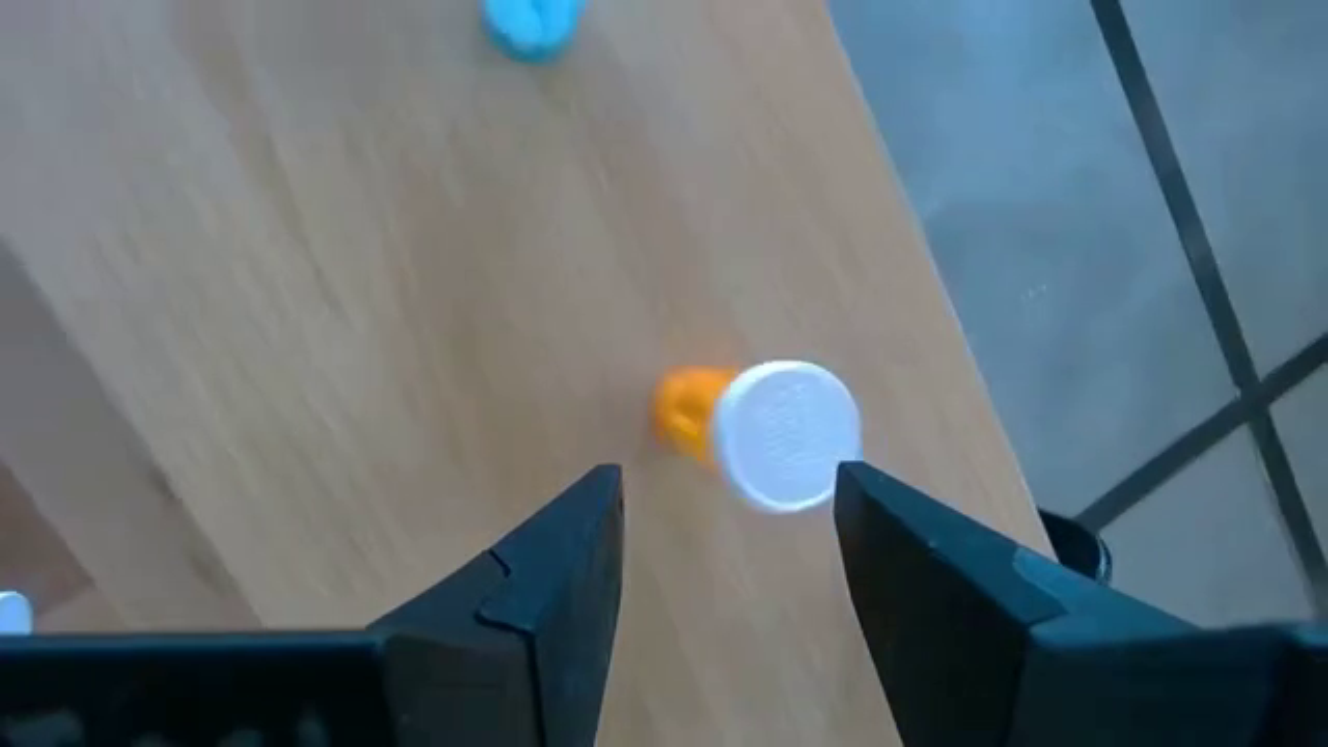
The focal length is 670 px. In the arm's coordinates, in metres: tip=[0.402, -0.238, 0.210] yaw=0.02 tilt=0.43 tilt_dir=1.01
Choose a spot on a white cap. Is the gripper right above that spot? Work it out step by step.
White cap: pixel (785, 426)
Where the gripper would land: (735, 487)
Offset right in the image ≈ 0.008 m
Offset up in the image ≈ 0.010 m
Image right, in the arm's axes = (cos(yaw), sin(yaw)) = (cos(0.02), sin(0.02)) = (1.000, 0.020)
Image up, in the arm's axes = (-sin(yaw), cos(yaw)) = (-0.020, 1.000)
Move = offset right × image right + offset up × image up = 0.008 × (1.000, 0.020) + 0.010 × (-0.020, 1.000) = (0.008, 0.010) m
Goal = tip + move = (0.402, -0.238) + (0.008, 0.010) = (0.410, -0.228) m
Length of the move = √(0.008² + 0.010²) = 0.013 m
Lined up (within 0.02 m)? 0.013 < 0.02, so yes
